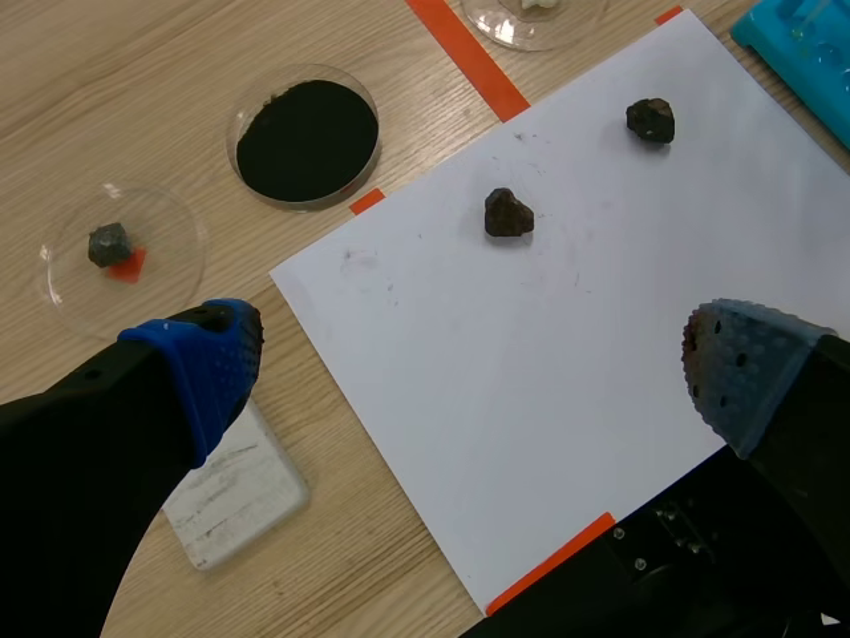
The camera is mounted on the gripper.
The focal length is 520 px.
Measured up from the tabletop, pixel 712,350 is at 6.8 in.
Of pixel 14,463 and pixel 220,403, pixel 220,403 is lower.
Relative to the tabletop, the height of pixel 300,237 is 0.0 in.
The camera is 10.7 in above the tabletop.
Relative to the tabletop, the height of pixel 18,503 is 8.4 in.
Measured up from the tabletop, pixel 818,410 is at 7.5 in.
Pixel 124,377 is 7.9 in above the tabletop.
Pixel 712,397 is 6.7 in above the tabletop.
